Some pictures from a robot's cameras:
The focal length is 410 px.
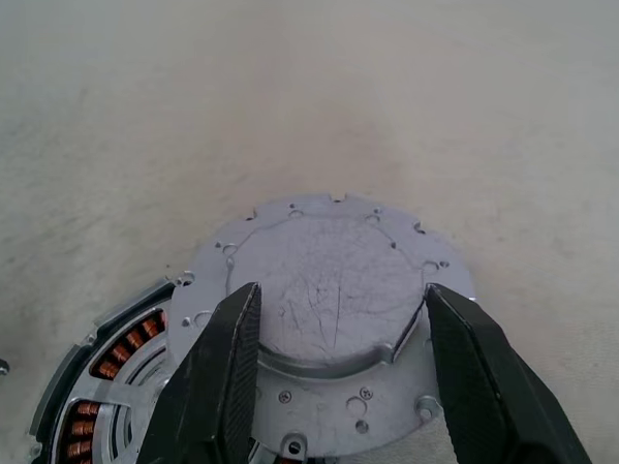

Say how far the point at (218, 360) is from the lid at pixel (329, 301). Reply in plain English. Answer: That's roughly 3.7 centimeters.
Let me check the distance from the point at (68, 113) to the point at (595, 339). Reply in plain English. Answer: 32.4 centimeters
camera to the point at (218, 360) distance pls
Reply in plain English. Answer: Close to 7.1 centimeters.
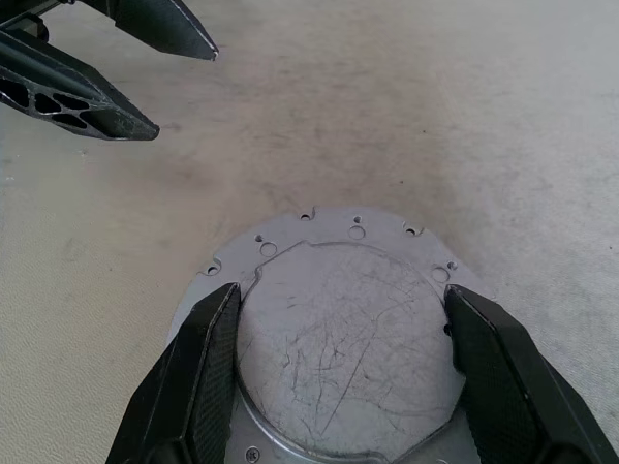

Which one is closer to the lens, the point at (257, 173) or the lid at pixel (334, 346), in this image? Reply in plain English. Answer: The lid at pixel (334, 346) is closer.
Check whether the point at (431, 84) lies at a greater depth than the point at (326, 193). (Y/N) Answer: Y.
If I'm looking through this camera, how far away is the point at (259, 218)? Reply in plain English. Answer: The camera is 17.0 centimeters from the point at (259, 218).
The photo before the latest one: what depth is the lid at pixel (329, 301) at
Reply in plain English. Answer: Its depth is about 10.1 centimeters.
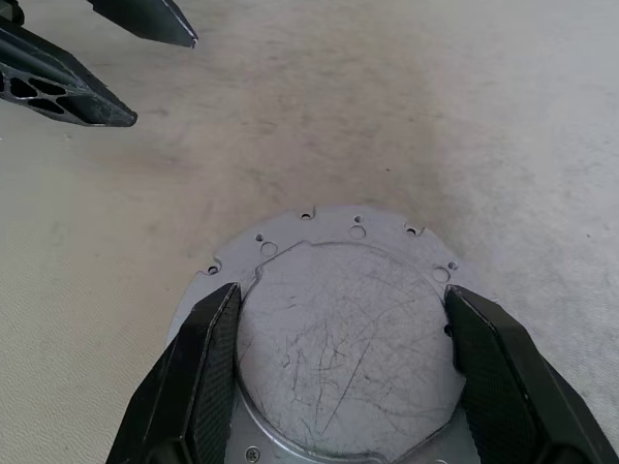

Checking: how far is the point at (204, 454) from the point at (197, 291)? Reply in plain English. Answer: Roughly 4.7 centimeters.
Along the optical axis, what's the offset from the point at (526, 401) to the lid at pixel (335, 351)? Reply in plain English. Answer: The lid at pixel (335, 351) sits 2.7 centimeters further back.
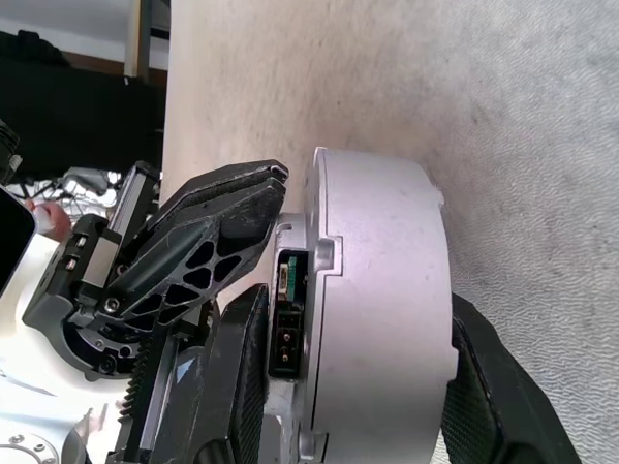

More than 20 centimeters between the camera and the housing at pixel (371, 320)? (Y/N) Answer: N.
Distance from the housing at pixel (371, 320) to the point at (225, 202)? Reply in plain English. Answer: Approximately 5.5 centimeters.
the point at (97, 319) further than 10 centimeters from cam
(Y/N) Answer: Y.
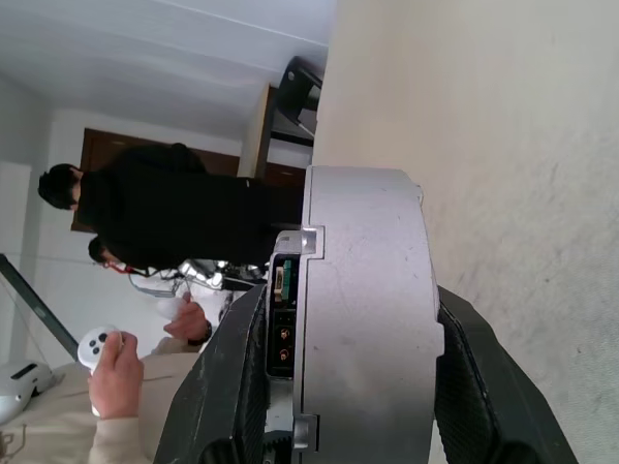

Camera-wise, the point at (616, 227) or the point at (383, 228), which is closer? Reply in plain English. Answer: The point at (383, 228) is in front.
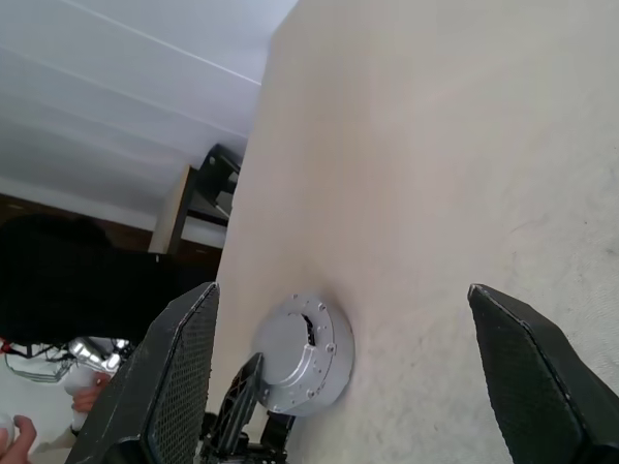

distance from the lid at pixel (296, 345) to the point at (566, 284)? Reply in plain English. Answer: Somewhere around 18.1 centimeters.
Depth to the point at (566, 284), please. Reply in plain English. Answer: Estimated at 17.8 centimeters.
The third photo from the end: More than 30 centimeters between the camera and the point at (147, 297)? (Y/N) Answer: N.
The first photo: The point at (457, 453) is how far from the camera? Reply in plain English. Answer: I'd say 7.7 centimeters.
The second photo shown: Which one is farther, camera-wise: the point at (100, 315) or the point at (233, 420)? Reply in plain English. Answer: The more distant is the point at (100, 315).
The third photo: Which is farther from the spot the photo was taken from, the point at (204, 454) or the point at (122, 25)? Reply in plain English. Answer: The point at (122, 25) is farther.
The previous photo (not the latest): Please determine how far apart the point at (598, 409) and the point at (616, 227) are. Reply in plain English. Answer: ~7.8 centimeters
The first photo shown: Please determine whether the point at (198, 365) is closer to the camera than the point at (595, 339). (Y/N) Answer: Y.
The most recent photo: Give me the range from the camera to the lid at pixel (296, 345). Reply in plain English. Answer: I'd estimate 29.9 centimeters.
